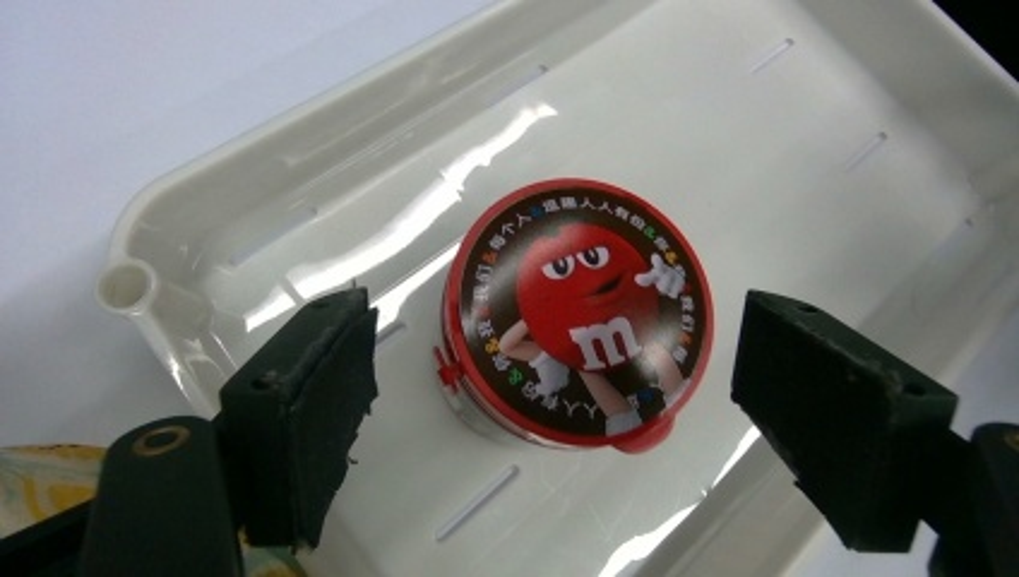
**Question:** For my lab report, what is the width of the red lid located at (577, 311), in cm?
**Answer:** 6.4 centimetres

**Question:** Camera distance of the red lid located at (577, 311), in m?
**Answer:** 0.120 metres

